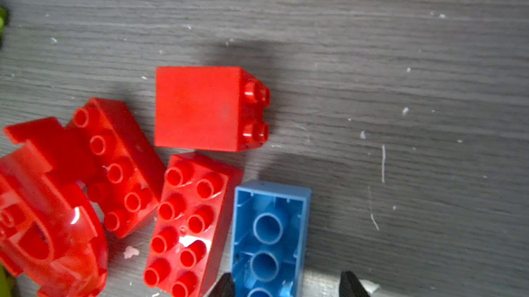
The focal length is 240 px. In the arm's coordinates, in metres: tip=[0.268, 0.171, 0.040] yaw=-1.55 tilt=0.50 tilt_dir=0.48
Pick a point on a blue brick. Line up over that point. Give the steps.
Blue brick: at (271, 206)
Going straight down, the gripper lands at: (300, 271)
Offset right in the image ≈ -0.012 m
Offset up in the image ≈ 0.026 m
Image right, in the arm's axes = (cos(yaw), sin(yaw)) = (cos(-1.55), sin(-1.55)) = (0.021, -1.000)
Image up, in the arm's axes = (-sin(yaw), cos(yaw)) = (1.000, 0.021)
Move = offset right · image right + offset up · image up = -0.012 · (0.021, -1.000) + 0.026 · (1.000, 0.021) = (0.026, 0.013) m
Target = tip + move = (0.268, 0.171) + (0.026, 0.013) = (0.294, 0.184) m
Length of the move = √(0.026² + 0.013²) = 0.029 m
Lined up before moving (within 0.02 m)? 0.029 ≥ 0.02, so no
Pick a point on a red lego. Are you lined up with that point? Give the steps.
Red lego: at (211, 101)
Going straight down, the gripper lands at: (300, 271)
Offset right in the image ≈ -0.032 m
Offset up in the image ≈ 0.067 m
Image right, in the arm's axes = (cos(yaw), sin(yaw)) = (cos(-1.55), sin(-1.55)) = (0.021, -1.000)
Image up, in the arm's axes = (-sin(yaw), cos(yaw)) = (1.000, 0.021)
Move = offset right · image right + offset up · image up = -0.032 · (0.021, -1.000) + 0.067 · (1.000, 0.021) = (0.066, 0.033) m
Target = tip + move = (0.268, 0.171) + (0.066, 0.033) = (0.334, 0.204) m
Length of the move = √(0.066² + 0.033²) = 0.074 m
Lined up (within 0.02 m)? 0.074 ≥ 0.02, so no
